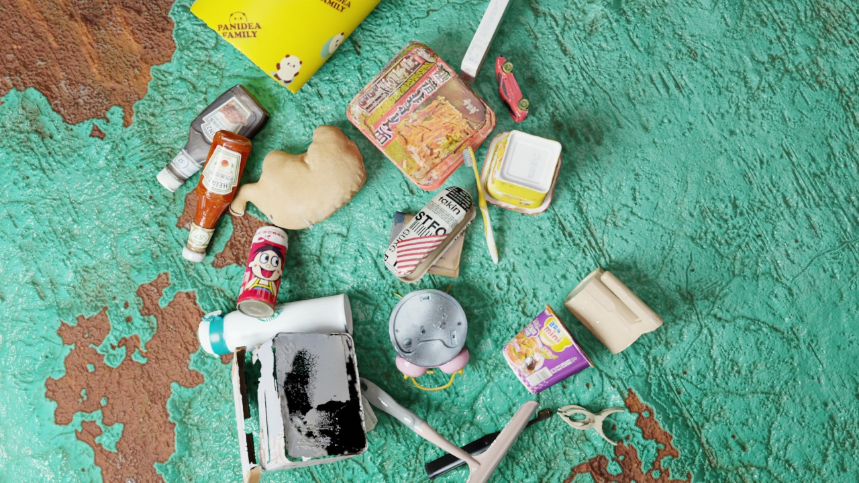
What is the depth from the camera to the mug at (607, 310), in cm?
89.9
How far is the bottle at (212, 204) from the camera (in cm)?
93.7
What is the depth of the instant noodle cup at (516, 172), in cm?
90.9
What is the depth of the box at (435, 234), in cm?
92.3
